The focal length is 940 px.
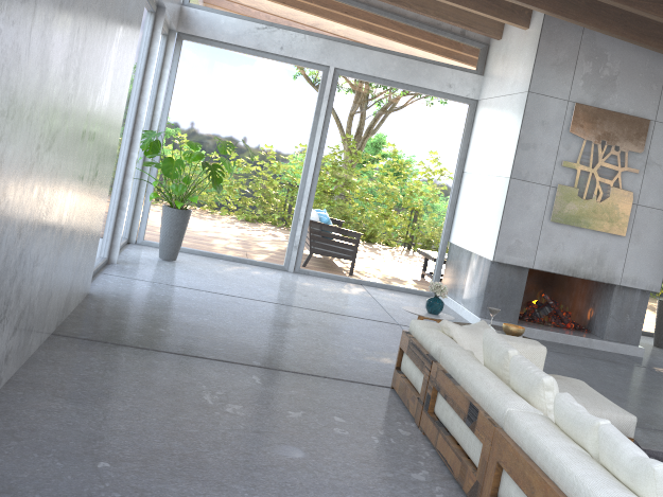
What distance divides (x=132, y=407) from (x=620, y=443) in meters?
2.63

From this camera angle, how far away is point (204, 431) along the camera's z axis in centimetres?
486

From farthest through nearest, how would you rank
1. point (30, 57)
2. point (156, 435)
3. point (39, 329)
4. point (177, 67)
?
point (177, 67)
point (39, 329)
point (156, 435)
point (30, 57)

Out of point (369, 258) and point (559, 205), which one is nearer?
point (559, 205)

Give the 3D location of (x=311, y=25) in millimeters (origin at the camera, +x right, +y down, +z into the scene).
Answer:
(-254, -2831, 11932)

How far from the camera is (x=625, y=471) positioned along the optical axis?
3390mm

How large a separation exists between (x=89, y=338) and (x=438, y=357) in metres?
2.36

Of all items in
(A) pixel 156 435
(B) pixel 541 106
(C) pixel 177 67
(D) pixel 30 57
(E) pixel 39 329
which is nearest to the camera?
(D) pixel 30 57

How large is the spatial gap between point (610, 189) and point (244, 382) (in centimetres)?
584

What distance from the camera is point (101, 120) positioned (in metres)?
6.64

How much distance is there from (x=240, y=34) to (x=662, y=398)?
675cm

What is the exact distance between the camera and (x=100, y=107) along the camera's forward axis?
646 centimetres

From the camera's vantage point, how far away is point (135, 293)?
8468mm

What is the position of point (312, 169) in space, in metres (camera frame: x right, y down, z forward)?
(-0.24, -1.02, 12.07)

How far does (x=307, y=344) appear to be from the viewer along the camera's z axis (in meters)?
7.61

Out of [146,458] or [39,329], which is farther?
[39,329]

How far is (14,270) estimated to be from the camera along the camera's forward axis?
4.69 metres

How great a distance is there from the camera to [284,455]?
4722 mm

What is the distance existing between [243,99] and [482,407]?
7969 mm

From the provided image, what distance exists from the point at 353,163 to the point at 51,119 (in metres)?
7.55

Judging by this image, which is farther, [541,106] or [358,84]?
[358,84]

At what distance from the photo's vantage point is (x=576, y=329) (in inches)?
440

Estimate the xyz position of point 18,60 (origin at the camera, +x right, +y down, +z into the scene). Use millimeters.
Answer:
(-1252, -756, 3882)
